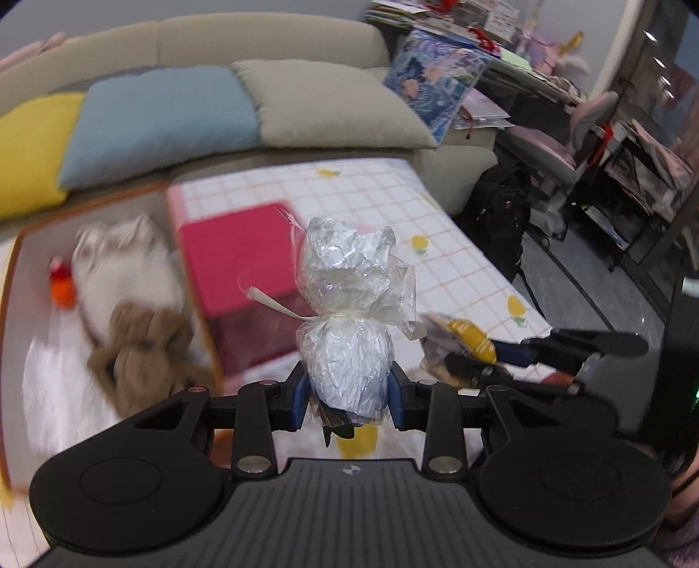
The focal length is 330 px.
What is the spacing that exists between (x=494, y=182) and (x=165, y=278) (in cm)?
95.6

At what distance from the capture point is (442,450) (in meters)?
0.064

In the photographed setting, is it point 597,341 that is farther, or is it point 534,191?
point 534,191

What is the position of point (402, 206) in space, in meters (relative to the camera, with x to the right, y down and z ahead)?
(0.095, -0.160, 0.589)

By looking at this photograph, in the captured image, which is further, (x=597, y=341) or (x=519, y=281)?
(x=519, y=281)

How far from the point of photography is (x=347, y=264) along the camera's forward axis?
139mm

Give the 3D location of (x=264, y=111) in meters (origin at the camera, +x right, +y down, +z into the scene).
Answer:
(-0.179, -0.368, 0.576)

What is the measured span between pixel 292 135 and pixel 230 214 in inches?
14.14

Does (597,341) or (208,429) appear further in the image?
(597,341)

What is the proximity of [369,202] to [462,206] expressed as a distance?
1.946ft

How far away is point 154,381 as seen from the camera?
236 millimetres

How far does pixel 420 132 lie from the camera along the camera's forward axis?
2.394 feet

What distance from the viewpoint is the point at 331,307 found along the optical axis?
0.451 ft

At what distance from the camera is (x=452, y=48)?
2.380 feet

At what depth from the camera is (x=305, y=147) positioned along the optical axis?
2.141ft

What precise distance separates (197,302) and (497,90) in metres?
1.893

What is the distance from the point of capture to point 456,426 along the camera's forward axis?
2.89 inches
